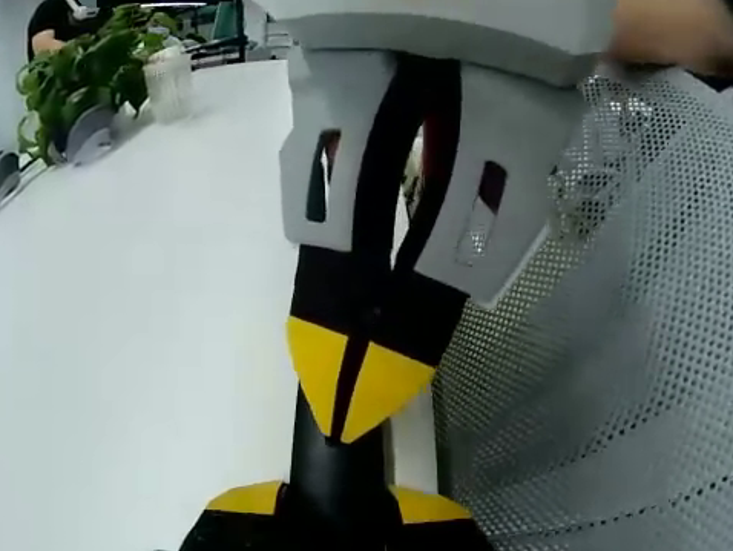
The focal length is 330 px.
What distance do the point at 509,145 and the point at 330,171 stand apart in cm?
4.8

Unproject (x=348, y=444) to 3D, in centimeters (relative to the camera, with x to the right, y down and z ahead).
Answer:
(-0.6, 6.8, 11.8)

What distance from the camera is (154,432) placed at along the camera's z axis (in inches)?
4.56

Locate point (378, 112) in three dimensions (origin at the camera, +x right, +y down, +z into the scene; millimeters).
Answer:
(4, -44, 79)

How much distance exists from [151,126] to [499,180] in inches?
24.58

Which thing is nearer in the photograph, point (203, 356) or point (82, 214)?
point (203, 356)

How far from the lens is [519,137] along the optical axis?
68mm

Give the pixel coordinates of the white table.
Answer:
(65,358)

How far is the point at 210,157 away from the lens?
1.083ft

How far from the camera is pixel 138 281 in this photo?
0.602ft

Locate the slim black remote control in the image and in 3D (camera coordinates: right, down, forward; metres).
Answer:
(335,490), at (-0.010, 0.077, 0.098)

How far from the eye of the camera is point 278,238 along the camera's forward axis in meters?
0.22

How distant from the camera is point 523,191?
72mm

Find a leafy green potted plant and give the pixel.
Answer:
(88, 69)

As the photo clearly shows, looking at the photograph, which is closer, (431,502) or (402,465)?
(431,502)

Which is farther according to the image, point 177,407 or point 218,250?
point 218,250

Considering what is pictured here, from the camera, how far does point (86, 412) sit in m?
0.11

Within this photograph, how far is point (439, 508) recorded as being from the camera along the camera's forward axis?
0.08 m

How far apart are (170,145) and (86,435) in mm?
400

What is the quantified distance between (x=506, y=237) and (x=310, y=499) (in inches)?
4.35
